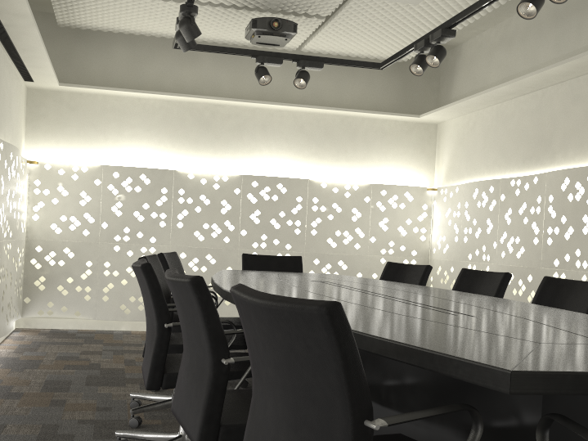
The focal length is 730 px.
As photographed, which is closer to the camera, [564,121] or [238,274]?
[238,274]

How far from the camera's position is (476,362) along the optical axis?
4.32 feet

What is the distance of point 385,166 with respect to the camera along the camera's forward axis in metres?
6.80

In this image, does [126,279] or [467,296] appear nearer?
[467,296]

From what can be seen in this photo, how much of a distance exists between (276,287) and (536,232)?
9.23 ft

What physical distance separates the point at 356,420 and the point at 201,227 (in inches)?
199

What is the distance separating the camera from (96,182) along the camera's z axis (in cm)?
617

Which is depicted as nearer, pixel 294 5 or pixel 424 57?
pixel 424 57

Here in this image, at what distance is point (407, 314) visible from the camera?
2.16 metres

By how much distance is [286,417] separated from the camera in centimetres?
143

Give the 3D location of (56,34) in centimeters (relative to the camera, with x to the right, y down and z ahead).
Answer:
(-200, -157, 611)

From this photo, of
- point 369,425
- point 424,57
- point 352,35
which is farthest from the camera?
point 352,35

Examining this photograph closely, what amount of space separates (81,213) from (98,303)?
0.76 metres

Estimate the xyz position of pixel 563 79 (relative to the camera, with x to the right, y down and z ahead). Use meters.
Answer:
(1.79, -0.93, 4.96)

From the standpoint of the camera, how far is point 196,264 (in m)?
6.21

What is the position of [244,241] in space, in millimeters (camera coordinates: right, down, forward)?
(-437, 187, 6330)

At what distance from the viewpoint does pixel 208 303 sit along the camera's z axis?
183 centimetres

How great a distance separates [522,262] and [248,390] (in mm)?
3439

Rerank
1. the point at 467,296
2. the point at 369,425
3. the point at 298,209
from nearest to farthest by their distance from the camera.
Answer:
the point at 369,425, the point at 467,296, the point at 298,209

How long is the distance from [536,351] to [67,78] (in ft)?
17.8

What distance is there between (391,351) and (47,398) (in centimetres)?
257

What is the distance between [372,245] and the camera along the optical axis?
6614mm

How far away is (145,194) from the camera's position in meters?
6.12
